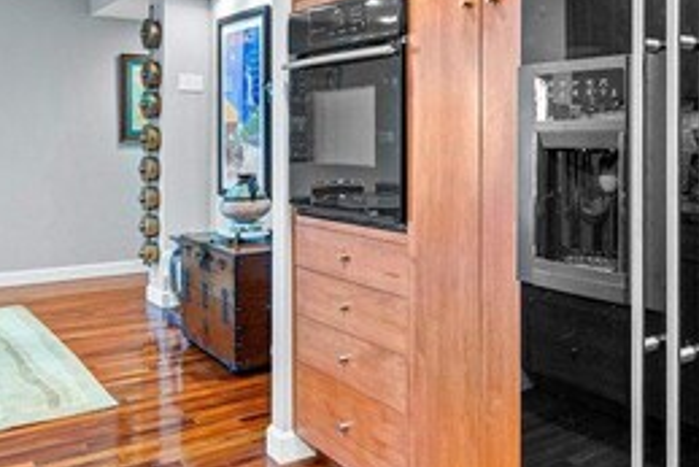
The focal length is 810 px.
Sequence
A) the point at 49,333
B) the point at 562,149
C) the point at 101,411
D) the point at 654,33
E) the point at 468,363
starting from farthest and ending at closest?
the point at 49,333, the point at 101,411, the point at 468,363, the point at 562,149, the point at 654,33

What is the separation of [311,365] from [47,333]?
9.80ft

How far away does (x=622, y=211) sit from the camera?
1.34 meters

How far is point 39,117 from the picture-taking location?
24.6 feet

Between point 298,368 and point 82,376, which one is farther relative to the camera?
point 82,376

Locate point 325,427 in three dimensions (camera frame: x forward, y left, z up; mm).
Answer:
(3195, 55, -707)

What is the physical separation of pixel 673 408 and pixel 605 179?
41cm

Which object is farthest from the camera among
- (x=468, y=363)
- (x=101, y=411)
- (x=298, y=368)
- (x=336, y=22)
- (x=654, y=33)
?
(x=101, y=411)

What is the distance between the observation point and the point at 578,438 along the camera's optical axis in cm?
152

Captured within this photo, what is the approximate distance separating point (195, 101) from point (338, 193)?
3.60 m

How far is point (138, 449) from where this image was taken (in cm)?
371

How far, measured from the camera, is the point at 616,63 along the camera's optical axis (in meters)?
1.33

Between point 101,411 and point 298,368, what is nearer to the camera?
point 298,368

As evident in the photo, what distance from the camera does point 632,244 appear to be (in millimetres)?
1239

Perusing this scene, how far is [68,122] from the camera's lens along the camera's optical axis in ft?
24.9

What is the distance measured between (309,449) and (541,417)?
76.7 inches

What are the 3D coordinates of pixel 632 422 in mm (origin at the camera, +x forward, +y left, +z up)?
(1303, -468, -314)

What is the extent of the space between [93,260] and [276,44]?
4850 mm

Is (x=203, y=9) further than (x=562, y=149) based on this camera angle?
Yes

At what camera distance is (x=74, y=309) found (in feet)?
21.3

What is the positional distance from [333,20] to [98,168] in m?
5.27

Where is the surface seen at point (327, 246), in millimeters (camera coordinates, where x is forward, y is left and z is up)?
(3074, 53, -42)

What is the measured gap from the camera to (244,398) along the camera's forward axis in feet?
14.0
